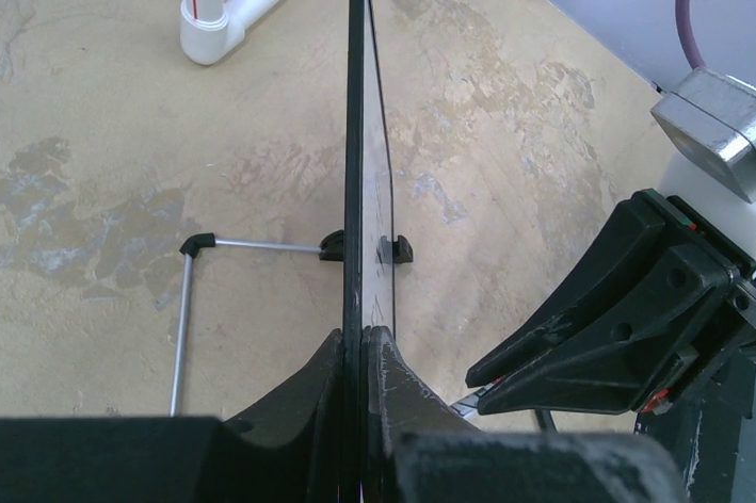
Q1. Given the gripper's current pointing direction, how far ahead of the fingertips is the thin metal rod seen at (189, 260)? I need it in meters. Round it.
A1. Around 0.13 m

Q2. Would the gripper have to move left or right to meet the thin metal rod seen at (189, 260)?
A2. Left

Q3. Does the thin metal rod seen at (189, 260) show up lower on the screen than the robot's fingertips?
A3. No

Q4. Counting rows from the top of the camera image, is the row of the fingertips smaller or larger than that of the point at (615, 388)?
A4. Smaller

